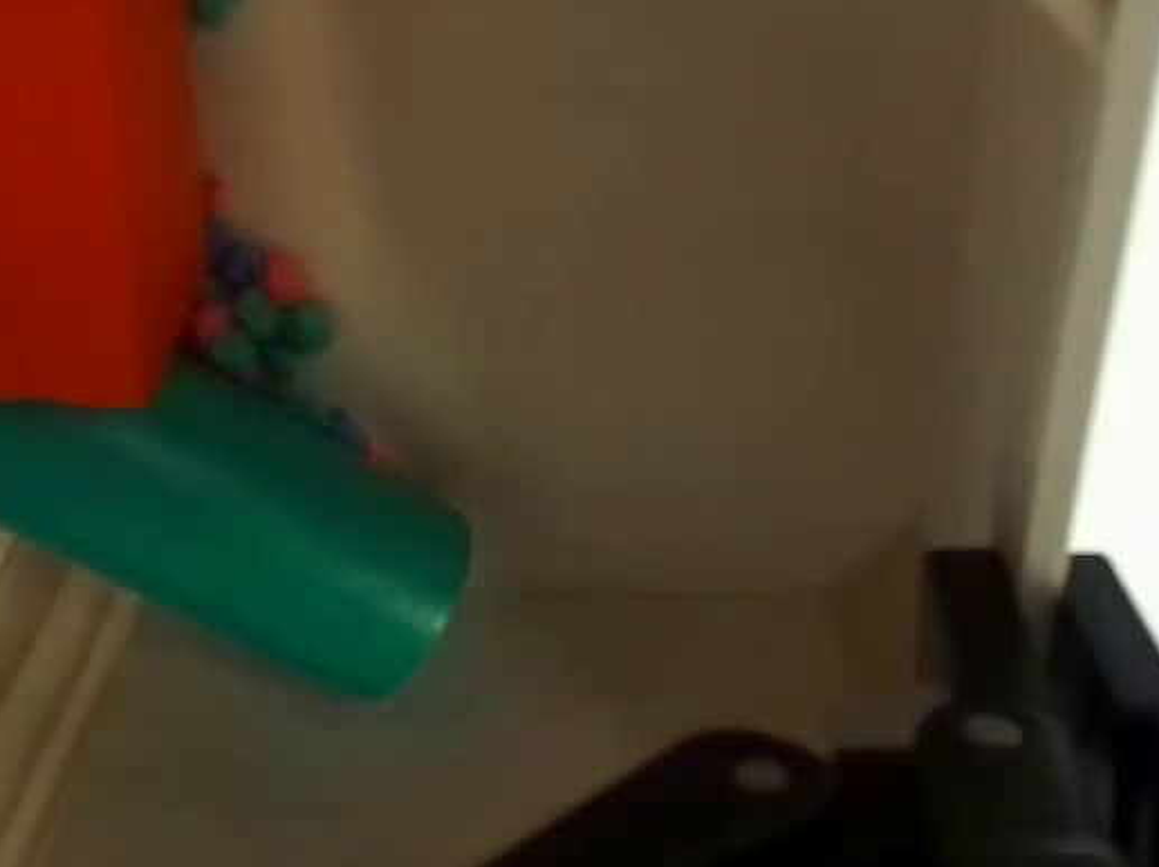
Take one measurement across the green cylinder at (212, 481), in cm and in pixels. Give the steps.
True size ≈ 3.0 cm
Endpoints: (151, 604), (259, 390)
Apparent size = √((259 − 151)² + (604 − 390)²) = 240 px
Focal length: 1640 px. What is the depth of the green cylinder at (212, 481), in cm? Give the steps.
Distance = focal length × true size ÷ apparent size = 1640 × 3.0 ÷ 240 = 20.5 cm
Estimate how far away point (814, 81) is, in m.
0.20
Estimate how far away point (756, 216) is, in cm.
20.8
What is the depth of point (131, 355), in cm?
18.5
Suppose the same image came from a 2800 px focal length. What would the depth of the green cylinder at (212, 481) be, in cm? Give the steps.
Distance = focal length × true size ÷ apparent size = 2800 × 3.0 ÷ 240 = 35.0 cm
